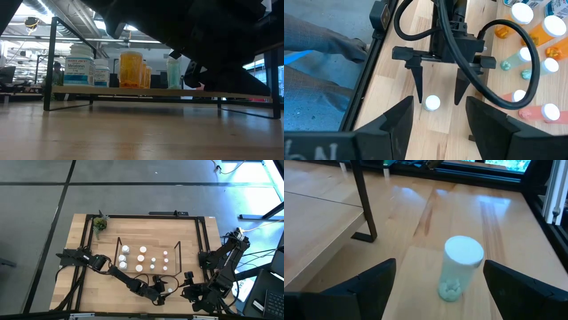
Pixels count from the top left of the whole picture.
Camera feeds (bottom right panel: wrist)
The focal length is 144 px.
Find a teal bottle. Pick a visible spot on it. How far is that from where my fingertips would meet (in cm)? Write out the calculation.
Where the fingertips would meet: at (440, 266), depth ≈ 11.0 cm
Teal bottle: at (460, 268), depth ≈ 9.4 cm
Ahead = object depth - fingertip depth = 9.4 - 11.0 = -1.6 cm
Right of the fingertips ≈ 1.2 cm
Down from the fingertips ≈ -0.1 cm
Total distance = √(ahead² + right² + down²) = √((-1.6)² + 1.2² + (-0.1)²) = 2.0 cm
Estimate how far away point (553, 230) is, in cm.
21.6
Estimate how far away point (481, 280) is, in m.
0.151
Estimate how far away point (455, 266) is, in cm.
9.5
